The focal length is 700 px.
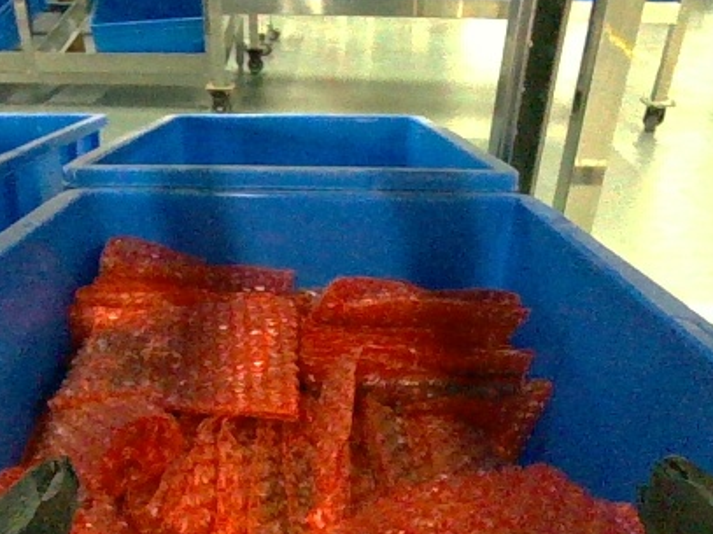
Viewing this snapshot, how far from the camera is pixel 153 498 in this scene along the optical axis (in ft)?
0.951

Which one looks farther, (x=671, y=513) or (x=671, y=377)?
(x=671, y=377)

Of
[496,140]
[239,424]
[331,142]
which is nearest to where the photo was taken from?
[239,424]

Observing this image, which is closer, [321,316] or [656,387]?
[656,387]

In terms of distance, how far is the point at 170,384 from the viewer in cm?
38.1

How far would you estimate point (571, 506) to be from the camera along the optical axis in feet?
0.914

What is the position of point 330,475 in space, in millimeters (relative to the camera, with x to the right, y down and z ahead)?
(-12, 95, 314)

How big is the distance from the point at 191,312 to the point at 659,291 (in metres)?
0.269

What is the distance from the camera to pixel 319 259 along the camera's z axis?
21.47 inches

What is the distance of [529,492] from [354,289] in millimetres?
194

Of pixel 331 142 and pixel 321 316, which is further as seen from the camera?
pixel 331 142

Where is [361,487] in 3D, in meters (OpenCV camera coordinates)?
(0.002, 0.108, 0.338)

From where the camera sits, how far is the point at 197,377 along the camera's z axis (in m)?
0.387

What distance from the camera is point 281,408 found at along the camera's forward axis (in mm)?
366

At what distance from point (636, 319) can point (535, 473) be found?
92 millimetres

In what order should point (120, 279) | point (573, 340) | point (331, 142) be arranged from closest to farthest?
point (573, 340) → point (120, 279) → point (331, 142)

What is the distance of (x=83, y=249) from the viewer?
48.7cm

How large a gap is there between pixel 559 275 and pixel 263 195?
219 millimetres

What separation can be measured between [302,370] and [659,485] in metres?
0.322

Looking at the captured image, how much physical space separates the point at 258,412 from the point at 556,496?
0.153m

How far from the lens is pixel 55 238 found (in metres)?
0.440

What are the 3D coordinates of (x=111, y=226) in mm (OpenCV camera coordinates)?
(-185, -31, 519)

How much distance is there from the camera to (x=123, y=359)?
40.5 cm
